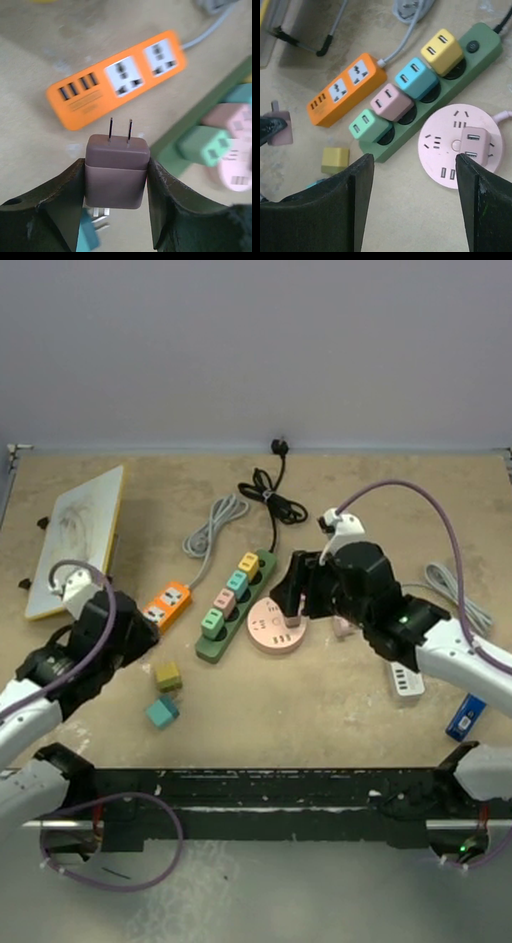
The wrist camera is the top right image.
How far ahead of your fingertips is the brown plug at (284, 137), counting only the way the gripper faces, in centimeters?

10.0 centimetres

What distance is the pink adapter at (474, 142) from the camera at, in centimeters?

22.0 centimetres

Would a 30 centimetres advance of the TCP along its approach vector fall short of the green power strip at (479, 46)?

no

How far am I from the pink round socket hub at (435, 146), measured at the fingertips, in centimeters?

13.8 centimetres

